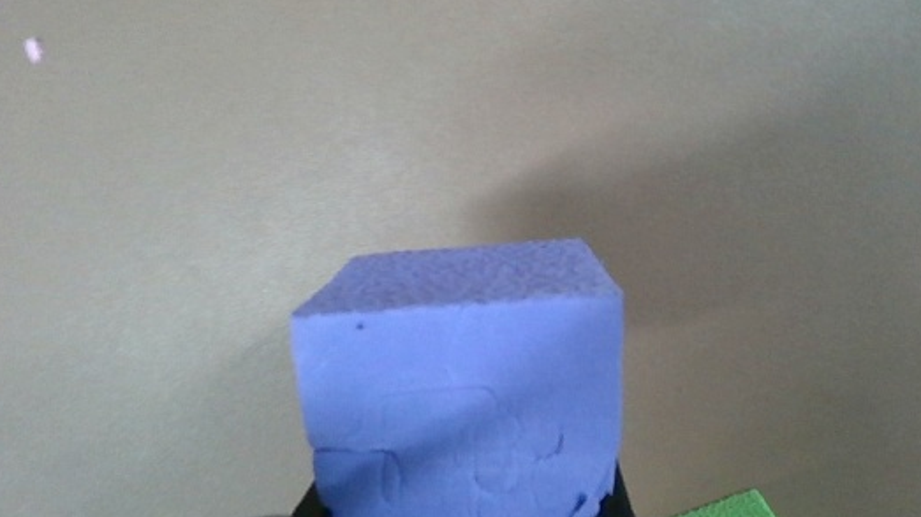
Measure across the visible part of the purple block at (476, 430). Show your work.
True span ≈ 5.6 cm
Edges: (312, 444), (620, 419)
Apparent span = √((620 - 312)² + (444 - 419)²) = 309 px
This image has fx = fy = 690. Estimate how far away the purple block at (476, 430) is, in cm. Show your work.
Depth = focal length × true span / apparent span = 690 × 5.6 / 309 = 12.5 cm
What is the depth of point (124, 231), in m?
0.26
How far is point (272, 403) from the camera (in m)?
0.27
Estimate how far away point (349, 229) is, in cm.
25.8
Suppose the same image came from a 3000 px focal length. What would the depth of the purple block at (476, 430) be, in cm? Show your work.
Depth = focal length × true span / apparent span = 3000 × 5.6 / 309 = 54.4 cm
